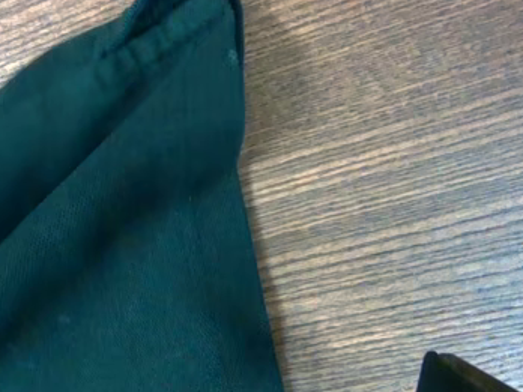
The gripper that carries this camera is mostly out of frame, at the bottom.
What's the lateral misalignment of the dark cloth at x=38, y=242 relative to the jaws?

Left: 5.4cm

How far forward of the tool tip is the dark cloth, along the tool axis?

Around 5.7cm

